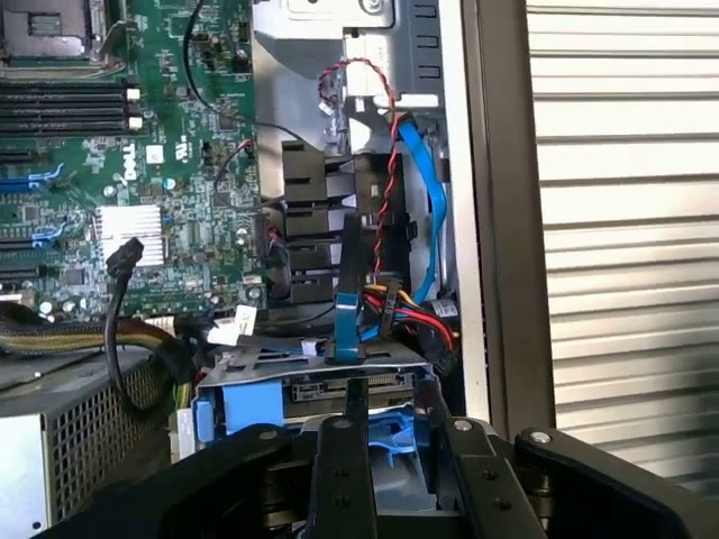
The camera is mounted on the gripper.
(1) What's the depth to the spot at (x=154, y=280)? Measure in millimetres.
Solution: 326
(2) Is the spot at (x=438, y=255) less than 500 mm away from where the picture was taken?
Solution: yes
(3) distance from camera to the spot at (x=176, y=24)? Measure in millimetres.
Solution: 331
